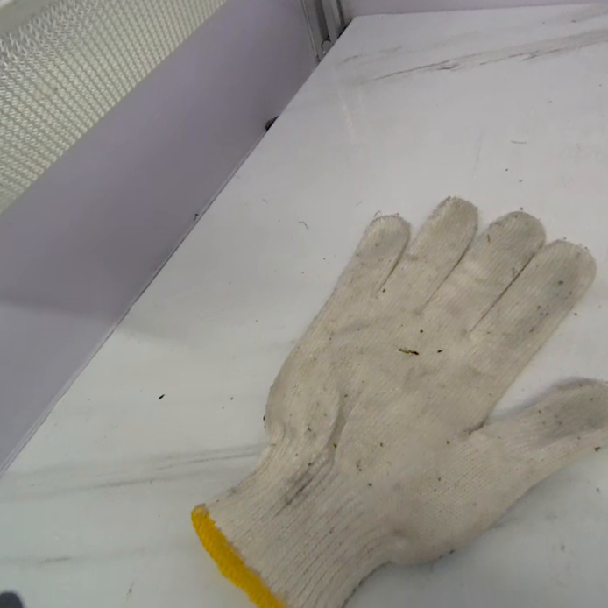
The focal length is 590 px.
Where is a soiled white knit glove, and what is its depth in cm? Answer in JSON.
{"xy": [387, 472], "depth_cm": 23.9}
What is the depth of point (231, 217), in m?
0.398
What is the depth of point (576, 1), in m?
0.500
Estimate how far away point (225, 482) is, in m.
0.265
